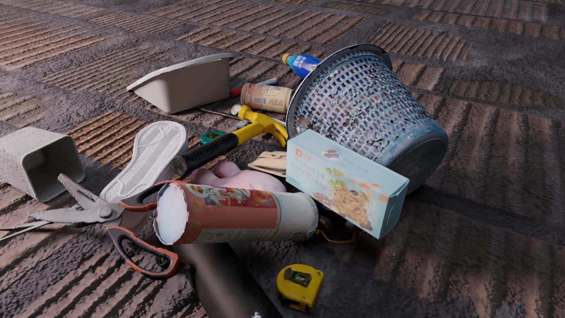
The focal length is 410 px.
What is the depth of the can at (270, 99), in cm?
92.5
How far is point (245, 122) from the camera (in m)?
0.871
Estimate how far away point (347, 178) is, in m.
0.532
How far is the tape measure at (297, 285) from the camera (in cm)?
50.6
